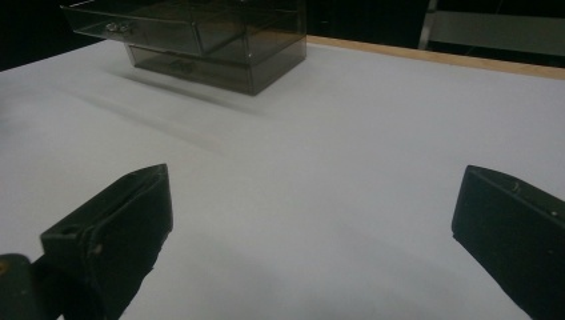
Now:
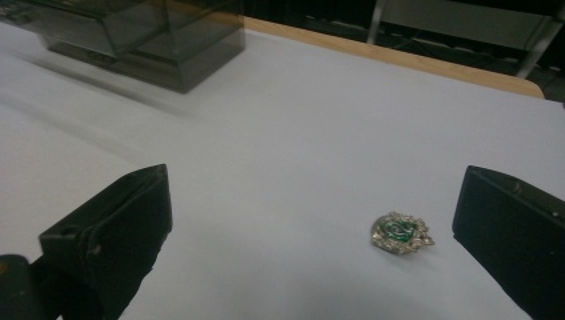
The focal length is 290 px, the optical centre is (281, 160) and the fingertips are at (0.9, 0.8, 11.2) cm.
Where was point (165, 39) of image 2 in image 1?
[241, 44]
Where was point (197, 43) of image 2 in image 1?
[269, 48]
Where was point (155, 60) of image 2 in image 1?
[229, 66]
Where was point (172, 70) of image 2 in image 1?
[244, 74]
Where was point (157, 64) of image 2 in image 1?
[231, 69]
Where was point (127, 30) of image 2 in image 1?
[213, 33]
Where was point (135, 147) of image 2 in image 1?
[212, 139]
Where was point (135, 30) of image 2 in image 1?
[219, 34]
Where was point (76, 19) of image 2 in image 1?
[173, 25]
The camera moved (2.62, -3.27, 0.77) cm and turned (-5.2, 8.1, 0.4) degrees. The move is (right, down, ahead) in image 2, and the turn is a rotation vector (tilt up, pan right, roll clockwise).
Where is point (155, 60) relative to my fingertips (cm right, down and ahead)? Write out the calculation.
Match in image 1: (229, 66)
Lens distortion: small
Corrected for the turn = (229, 66) rotated by (5.2, -8.1, -0.4) degrees = (182, 32)
Disparity in y = 32 − 60 = -28 px
Pixels from centre = 32 − 160 = -128 px
Depth = (focal length × move down − pixels from centre × move ahead) / disparity = (290 × (-3.27) − (-128) × 0.77) / (-28) = (-948.3 − (-98.56)) / (-28) = -849.74 / (-28) = 30.3 cm
Right of the camera = (x − centre x) × depth / focal length = (155 − 281) × 30.3 / 290 = -13.2 cm
Down from the camera = (y − centre y) × depth / focal length = (60 − 160) × 30.3 / 290 = -10.4 cm
From the fingertips = (right, down, depth) − fingertips = (-13.2, -10.4, 30.3) − (0.9, 0.8, 11.2) = (-14.1, -11.2, 19.1) cm
If I closed now, would that point be between the fingertips? no
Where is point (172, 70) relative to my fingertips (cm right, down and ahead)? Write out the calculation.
Match in image 1: (244, 74)
Lens distortion: small
Corrected for the turn = (244, 74) rotated by (5.2, -8.1, -0.4) degrees = (199, 42)
Disparity in y = 42 − 70 = -28 px
Pixels from centre = 42 − 160 = -118 px
Depth = (focal length × move down − pixels from centre × move ahead) / disparity = (290 × (-3.27) − (-118) × 0.77) / (-28) = (-948.3 − (-90.86)) / (-28) = -857.44 / (-28) = 30.6 cm
Right of the camera = (x − centre x) × depth / focal length = (172 − 281) × 30.6 / 290 = -11.5 cm
Down from the camera = (y − centre y) × depth / focal length = (70 − 160) × 30.6 / 290 = -9.5 cm
From the fingertips = (right, down, depth) − fingertips = (-11.5, -9.5, 30.6) − (0.9, 0.8, 11.2) = (-12.4, -10.3, 19.4) cm
If I closed now, would that point be between the fingertips? no
